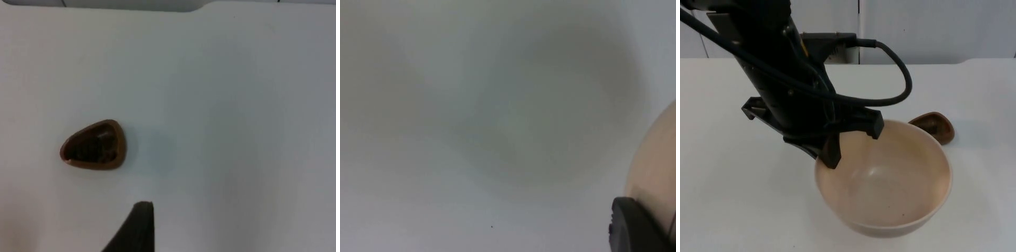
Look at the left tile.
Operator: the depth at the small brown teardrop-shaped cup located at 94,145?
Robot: 0.485 meters
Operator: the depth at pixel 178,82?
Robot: 0.537 meters
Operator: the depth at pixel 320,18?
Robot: 0.568 meters
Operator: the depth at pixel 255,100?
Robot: 0.513 meters
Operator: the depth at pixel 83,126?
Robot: 0.518 meters
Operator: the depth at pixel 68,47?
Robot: 0.583 meters
